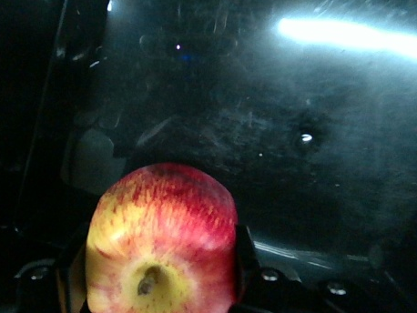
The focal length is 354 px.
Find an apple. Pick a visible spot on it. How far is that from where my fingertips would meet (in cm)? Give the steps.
Where the fingertips would meet: at (164, 253), depth ~ 16.4 cm
Apple: at (161, 248), depth ~ 13.1 cm
Ahead = object depth - fingertip depth = 13.1 - 16.4 = -3.3 cm
Right of the fingertips ~ 0.1 cm
Down from the fingertips ~ -1.4 cm
Distance = sqrt(ahead**2 + right**2 + down**2) = sqrt((-3.3)**2 + 0.1**2 + (-1.4)**2) = 3.6 cm
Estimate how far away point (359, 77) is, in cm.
19.0
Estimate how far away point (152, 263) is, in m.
0.133
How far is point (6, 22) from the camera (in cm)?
14.9
